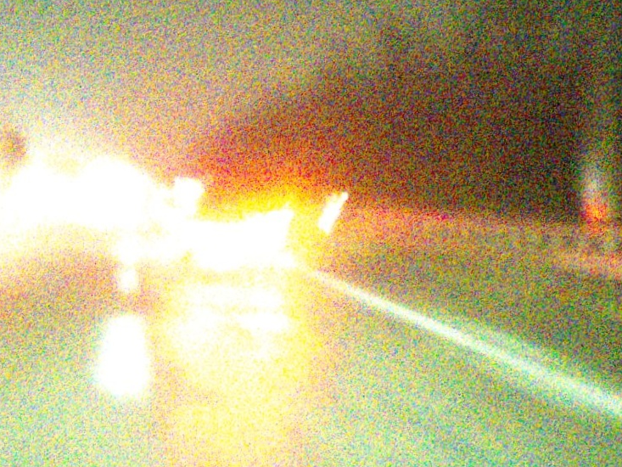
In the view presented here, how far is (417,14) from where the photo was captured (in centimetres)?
2408

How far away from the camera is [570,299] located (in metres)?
21.4

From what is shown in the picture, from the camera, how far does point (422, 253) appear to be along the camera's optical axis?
24276 millimetres

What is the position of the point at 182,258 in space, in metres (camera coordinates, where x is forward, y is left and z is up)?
(24.37, 2.29, -0.43)

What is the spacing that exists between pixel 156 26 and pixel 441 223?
596cm

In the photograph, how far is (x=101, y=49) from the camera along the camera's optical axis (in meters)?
23.5

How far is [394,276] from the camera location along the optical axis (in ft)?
80.1

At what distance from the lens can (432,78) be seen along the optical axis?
24.2m

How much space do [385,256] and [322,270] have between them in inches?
45.4

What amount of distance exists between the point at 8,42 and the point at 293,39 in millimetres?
4951

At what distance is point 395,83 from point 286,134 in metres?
2.09

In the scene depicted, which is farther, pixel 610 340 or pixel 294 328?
pixel 294 328

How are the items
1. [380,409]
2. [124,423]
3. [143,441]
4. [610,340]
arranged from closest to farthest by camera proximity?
[143,441] → [124,423] → [380,409] → [610,340]

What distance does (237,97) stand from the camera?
78.3 feet

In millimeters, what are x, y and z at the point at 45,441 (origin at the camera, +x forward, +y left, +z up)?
(8600, 1677, -1255)

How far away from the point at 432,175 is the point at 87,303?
6.39 metres

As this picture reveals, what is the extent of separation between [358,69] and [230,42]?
2.30 m

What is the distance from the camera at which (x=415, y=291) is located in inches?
963

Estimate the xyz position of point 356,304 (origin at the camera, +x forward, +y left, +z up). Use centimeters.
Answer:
(2423, -79, -119)

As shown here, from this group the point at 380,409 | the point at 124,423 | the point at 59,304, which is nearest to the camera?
the point at 124,423

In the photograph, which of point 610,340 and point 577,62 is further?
point 577,62

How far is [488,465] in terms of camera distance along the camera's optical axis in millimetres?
7991

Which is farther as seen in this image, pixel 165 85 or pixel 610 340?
pixel 165 85
